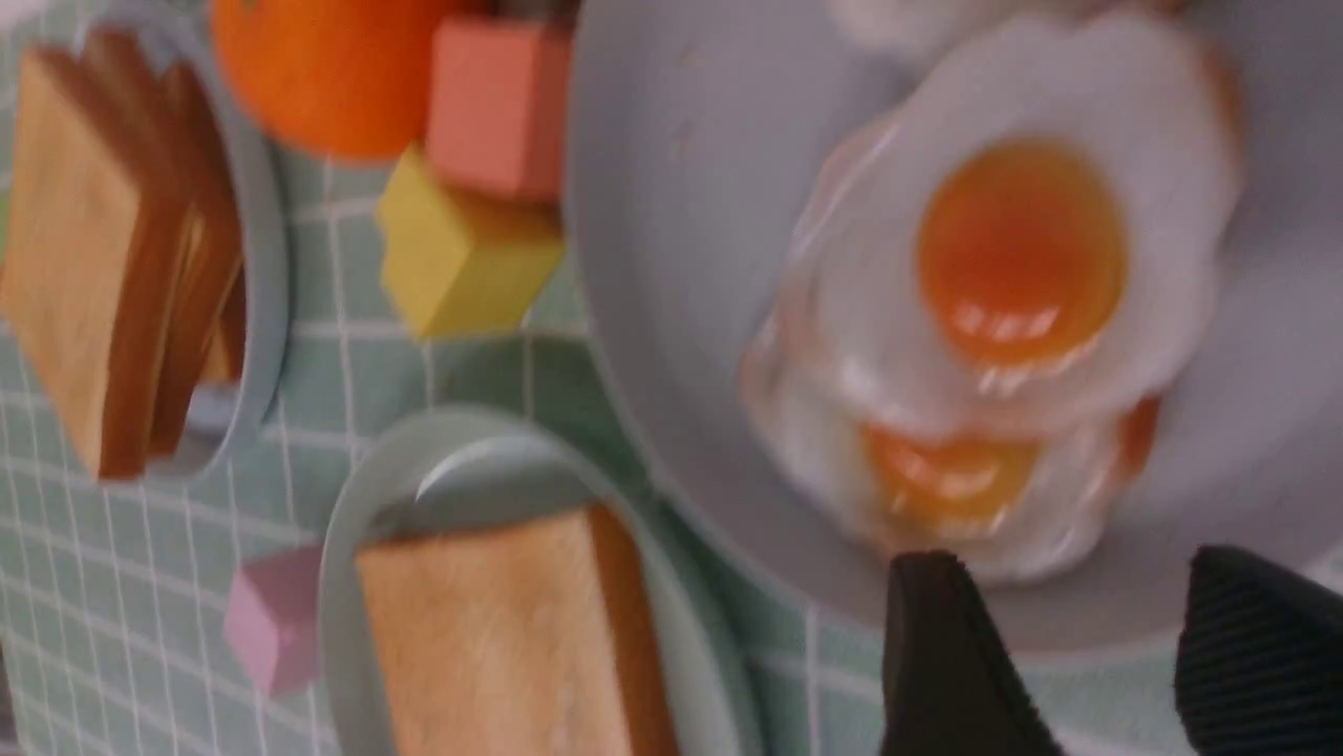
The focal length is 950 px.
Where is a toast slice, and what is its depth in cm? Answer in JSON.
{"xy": [100, 222], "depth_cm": 33.7}
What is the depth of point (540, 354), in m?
0.282
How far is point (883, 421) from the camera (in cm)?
19.6
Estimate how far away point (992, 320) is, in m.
0.168
